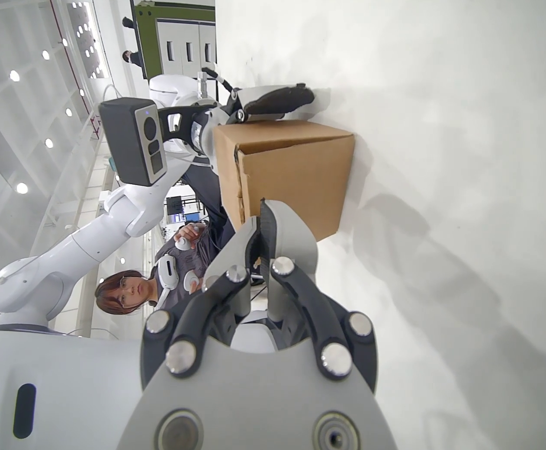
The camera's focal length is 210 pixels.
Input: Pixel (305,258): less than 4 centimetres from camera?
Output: no
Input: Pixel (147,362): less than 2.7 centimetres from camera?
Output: no
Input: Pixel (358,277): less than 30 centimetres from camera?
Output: yes
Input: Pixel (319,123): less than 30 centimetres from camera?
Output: yes
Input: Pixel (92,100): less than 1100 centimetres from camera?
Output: yes
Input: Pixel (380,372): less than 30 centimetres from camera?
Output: yes
